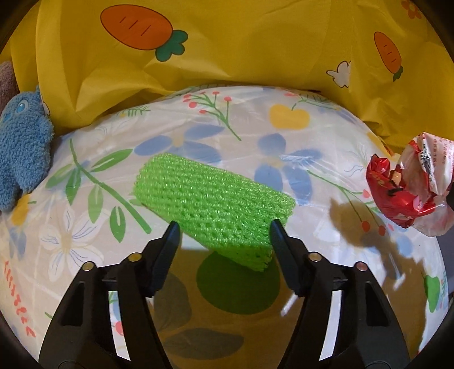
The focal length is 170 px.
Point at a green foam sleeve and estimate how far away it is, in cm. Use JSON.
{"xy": [226, 210], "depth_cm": 12.6}
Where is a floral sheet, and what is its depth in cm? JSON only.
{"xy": [218, 313], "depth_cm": 9.0}
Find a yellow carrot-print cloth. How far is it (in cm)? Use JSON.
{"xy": [265, 48], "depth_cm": 19.4}
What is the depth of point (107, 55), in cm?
17.1
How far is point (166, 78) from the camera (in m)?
0.255
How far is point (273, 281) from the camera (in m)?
0.105
